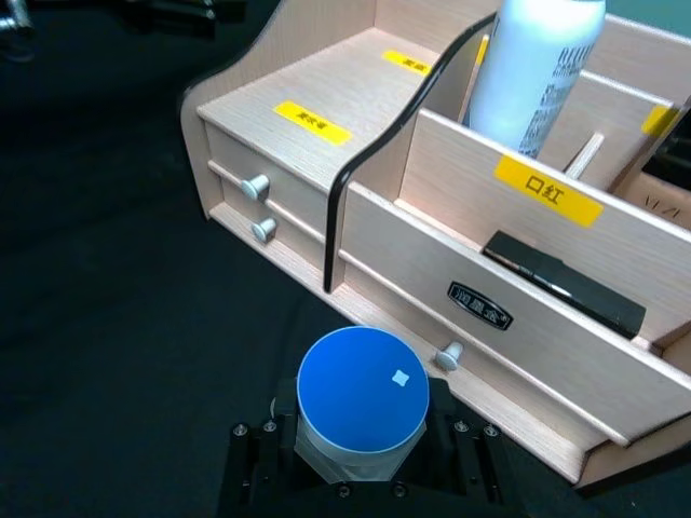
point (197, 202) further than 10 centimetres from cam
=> Yep
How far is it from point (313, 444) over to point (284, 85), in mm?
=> That's roughly 210 millimetres.
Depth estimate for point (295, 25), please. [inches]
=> Roughly 10.6 inches.
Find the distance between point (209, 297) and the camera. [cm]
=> 25.9 centimetres from the camera.
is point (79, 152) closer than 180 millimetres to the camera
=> Nope
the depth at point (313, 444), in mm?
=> Somewhere near 152 millimetres.
